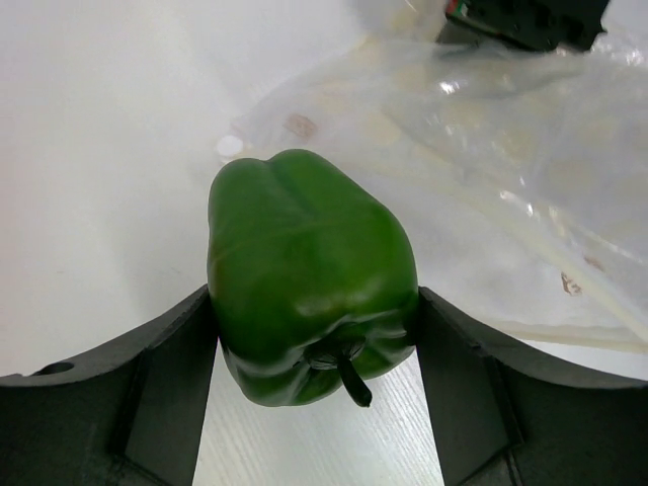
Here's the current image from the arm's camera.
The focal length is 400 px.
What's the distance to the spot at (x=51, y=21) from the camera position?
Approximately 280 mm.
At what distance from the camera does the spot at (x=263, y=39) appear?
Around 281 mm.
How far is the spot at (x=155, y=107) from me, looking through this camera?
Approximately 269 mm.
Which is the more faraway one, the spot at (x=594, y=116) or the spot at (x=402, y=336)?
The farther one is the spot at (x=594, y=116).
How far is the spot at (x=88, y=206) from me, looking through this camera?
255 mm.
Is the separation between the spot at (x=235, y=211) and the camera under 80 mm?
No
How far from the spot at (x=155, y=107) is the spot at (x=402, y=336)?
Best guess: 235 mm.
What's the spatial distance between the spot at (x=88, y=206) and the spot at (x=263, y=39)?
About 166 mm apart.
